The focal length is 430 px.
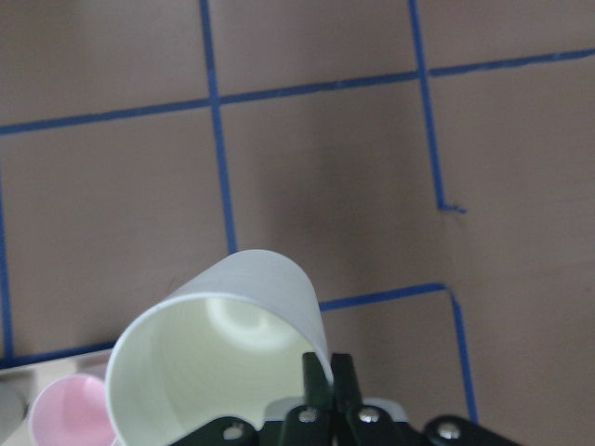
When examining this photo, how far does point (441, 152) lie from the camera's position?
0.467 m

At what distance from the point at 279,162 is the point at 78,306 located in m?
0.262

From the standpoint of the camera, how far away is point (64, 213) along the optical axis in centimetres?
45.8

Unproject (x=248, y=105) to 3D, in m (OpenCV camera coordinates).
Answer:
(-0.055, -0.128, 0.463)

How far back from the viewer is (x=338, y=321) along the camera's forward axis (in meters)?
0.463

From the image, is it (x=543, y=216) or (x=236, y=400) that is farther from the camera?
(x=543, y=216)

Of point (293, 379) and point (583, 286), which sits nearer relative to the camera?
point (293, 379)

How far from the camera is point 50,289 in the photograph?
45.6 cm

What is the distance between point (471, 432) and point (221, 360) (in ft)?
0.407

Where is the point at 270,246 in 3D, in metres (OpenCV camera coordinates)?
(-0.032, 0.023, 0.462)

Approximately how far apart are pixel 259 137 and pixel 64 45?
23.2 centimetres

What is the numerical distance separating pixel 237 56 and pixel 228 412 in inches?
15.19

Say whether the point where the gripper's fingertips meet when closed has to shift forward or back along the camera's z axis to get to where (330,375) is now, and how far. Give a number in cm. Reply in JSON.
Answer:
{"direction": "back", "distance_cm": 2.1}

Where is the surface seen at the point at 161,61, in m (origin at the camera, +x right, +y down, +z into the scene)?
(-0.148, -0.175, 0.462)

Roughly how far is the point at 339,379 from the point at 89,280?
398mm

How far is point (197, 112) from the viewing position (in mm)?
462

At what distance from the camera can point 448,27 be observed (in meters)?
0.467

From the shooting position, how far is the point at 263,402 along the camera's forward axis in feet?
0.603

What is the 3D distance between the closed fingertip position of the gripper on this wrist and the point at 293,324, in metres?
0.038

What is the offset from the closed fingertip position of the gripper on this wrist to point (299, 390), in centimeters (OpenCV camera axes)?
(-1.2, 1.4, 2.5)

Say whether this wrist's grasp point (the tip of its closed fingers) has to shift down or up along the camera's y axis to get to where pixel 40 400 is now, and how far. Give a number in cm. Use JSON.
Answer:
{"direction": "down", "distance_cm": 10.3}

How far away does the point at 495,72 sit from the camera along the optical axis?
1.536 feet

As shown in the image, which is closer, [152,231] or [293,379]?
[293,379]

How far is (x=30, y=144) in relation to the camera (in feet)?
1.505

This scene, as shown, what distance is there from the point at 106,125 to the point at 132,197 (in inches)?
3.21
